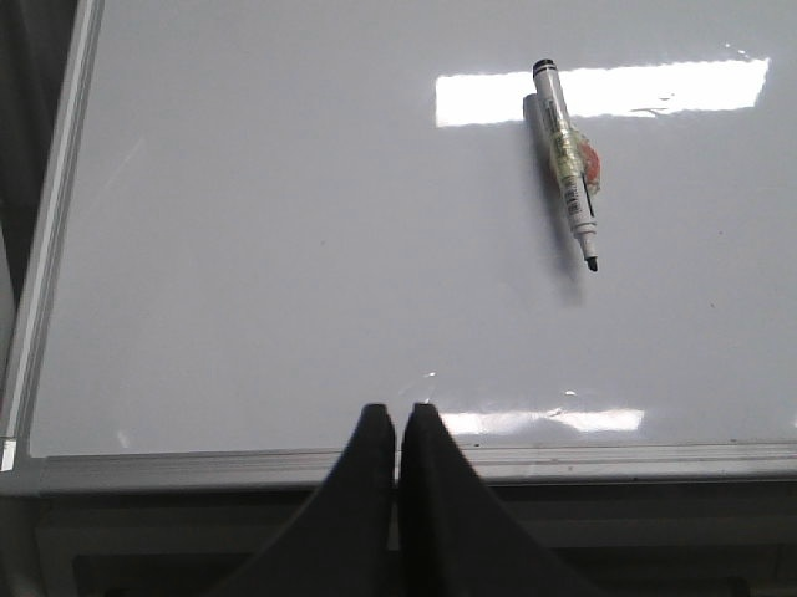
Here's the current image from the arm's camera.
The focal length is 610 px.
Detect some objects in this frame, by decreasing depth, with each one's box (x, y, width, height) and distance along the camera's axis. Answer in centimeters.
1. whiteboard: [26, 0, 771, 458]; 37.1 cm
2. white marker: [533, 60, 65, 211]; 35.5 cm

